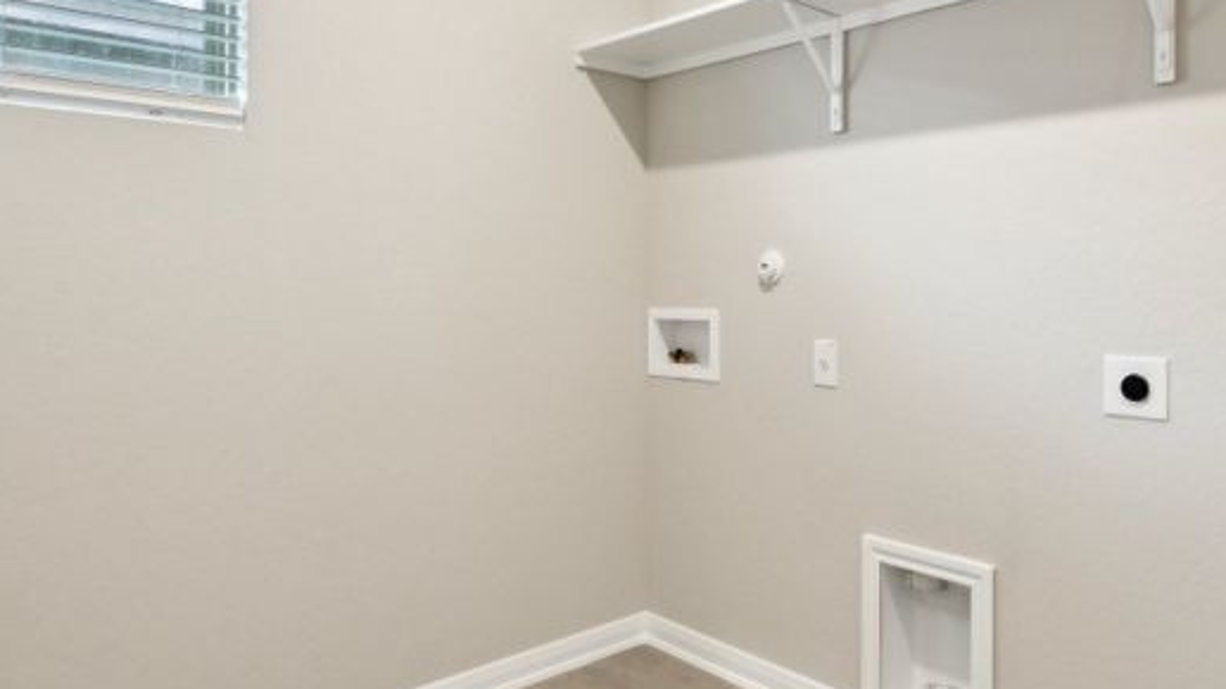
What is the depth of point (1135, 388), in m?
1.89
